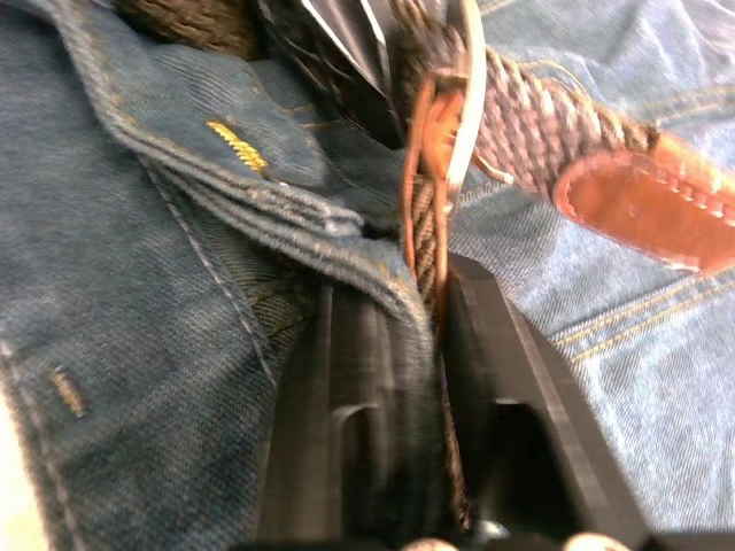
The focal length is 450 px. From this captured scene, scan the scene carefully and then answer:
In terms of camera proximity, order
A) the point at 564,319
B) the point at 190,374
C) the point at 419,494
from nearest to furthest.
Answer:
the point at 419,494 < the point at 190,374 < the point at 564,319

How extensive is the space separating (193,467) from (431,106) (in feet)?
0.244

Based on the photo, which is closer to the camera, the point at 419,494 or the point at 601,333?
the point at 419,494

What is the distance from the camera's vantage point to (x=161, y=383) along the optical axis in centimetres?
8.3

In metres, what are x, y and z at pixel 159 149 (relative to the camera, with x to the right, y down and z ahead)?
(-0.037, -0.021, 0.079)

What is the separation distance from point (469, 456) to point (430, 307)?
23 mm

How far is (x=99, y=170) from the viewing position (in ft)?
0.341

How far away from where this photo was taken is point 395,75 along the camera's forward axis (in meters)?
0.090

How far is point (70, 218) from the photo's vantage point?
98mm

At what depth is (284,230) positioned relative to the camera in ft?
0.246

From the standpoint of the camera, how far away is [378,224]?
0.082 m

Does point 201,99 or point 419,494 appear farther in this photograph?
point 201,99

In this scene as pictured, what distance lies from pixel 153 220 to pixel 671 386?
0.434ft

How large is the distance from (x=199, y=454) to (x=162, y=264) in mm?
40

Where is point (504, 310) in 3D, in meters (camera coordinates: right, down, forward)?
(0.021, 0.006, 0.069)

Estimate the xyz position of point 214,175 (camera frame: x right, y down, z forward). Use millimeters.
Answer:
(-26, -16, 77)

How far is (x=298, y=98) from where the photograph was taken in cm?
12.4

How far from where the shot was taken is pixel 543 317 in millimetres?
109

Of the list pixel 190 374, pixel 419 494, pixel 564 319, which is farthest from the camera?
pixel 564 319

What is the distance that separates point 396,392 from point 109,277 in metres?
0.066

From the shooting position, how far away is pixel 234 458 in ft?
0.260

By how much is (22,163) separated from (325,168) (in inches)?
2.65
